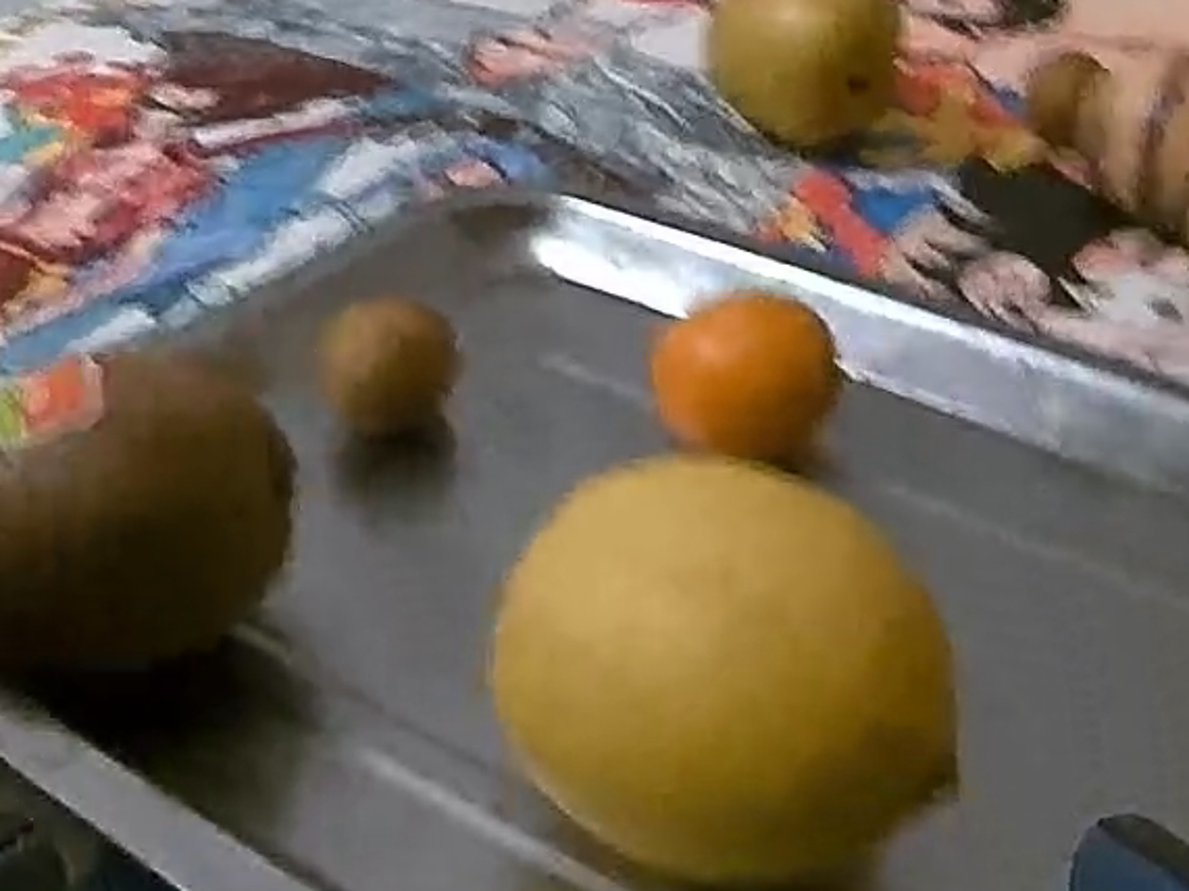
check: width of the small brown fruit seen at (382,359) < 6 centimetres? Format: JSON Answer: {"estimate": true}
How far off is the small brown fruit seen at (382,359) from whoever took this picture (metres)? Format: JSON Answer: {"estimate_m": 0.296}
